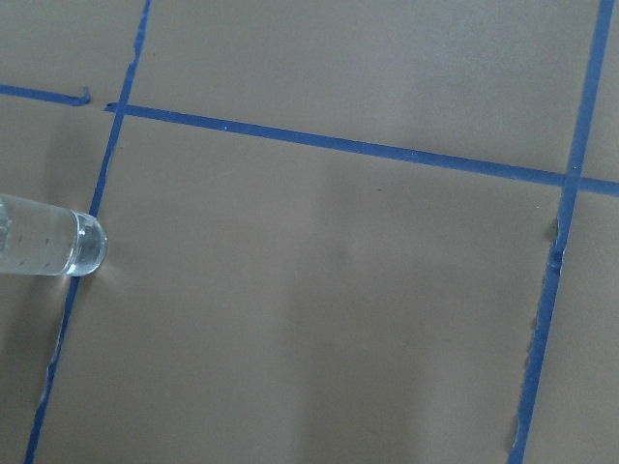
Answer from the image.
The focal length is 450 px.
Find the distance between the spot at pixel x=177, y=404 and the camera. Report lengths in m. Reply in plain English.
Measured from the camera, the spot at pixel x=177, y=404 is 0.388 metres away.
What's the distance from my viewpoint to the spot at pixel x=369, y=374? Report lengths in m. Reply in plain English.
The spot at pixel x=369, y=374 sits 0.355 metres from the camera.
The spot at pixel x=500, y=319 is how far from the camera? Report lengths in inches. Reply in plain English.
In camera coordinates, the spot at pixel x=500, y=319 has a depth of 13.3 inches.
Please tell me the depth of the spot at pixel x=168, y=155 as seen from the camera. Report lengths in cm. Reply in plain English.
The spot at pixel x=168, y=155 is at a depth of 41.7 centimetres.
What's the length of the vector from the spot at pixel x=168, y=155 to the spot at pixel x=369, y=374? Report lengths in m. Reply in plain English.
The straight-line distance between the spot at pixel x=168, y=155 and the spot at pixel x=369, y=374 is 0.265 metres.
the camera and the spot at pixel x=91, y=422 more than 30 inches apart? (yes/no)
no
